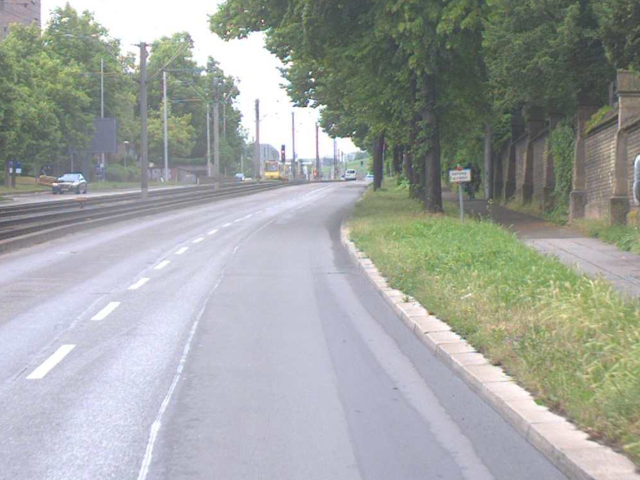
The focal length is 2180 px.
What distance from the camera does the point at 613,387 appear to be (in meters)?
13.4

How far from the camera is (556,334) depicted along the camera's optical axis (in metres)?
17.9

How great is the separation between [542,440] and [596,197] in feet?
126

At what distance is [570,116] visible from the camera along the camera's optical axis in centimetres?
5922

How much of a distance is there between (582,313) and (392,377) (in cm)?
171

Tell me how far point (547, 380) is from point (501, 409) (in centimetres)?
69

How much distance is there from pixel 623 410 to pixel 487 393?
3.31 meters

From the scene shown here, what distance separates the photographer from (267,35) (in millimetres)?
64519

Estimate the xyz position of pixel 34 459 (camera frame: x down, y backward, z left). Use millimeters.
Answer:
(1210, -12131, 1584)

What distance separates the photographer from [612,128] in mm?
47830

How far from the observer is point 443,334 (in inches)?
792

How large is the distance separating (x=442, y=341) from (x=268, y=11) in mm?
41029

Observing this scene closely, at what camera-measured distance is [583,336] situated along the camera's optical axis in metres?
17.3

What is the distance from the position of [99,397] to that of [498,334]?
14.3 feet

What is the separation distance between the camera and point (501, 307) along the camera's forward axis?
67.7 feet

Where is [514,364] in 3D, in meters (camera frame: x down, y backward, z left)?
(0.90, -15.89, -1.41)

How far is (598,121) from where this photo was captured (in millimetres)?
50376

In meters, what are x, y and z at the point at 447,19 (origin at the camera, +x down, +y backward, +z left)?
(-5.50, -54.76, -3.21)
